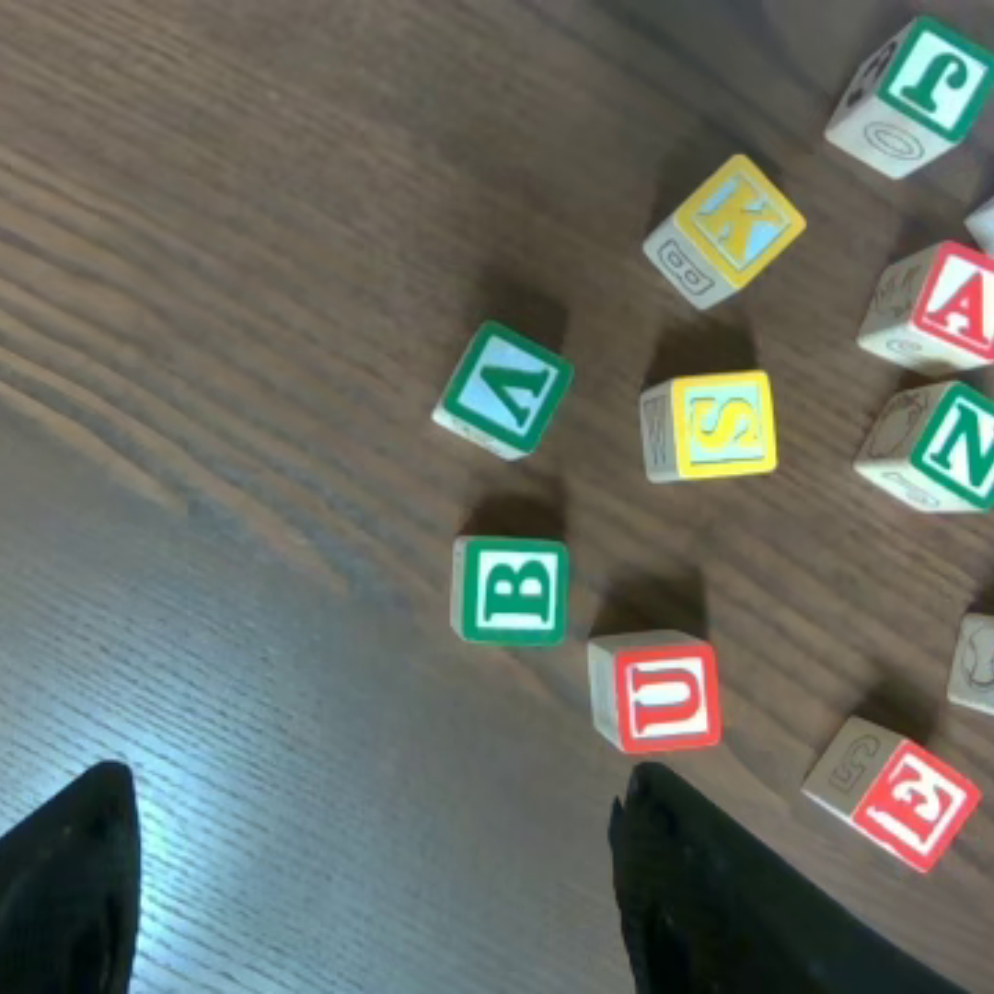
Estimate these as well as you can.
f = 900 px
What forward advance puts the fingertips level with the red-lettered cube at (655, 680)? Tell me briefly. Answer: 5.5 inches from the fingertips.
What forward advance puts the fingertips level with the yellow block at (741, 222)? Tell me briefly. Answer: 8.0 inches from the fingertips.
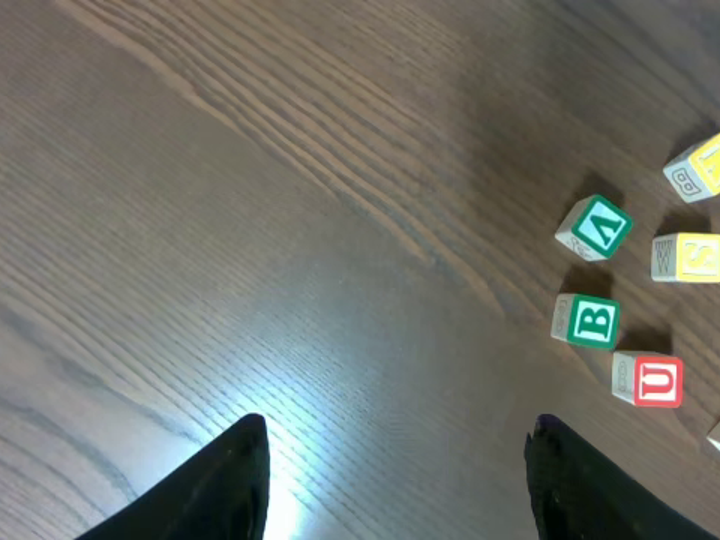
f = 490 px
What forward advance puts the fingertips level with the yellow cube at (686, 252)? Tell me briefly. Answer: 8.1 inches from the fingertips.
What forward advance puts the fingertips level with the yellow block at (716, 159)? Tell me briefly. Answer: 9.2 inches from the fingertips.
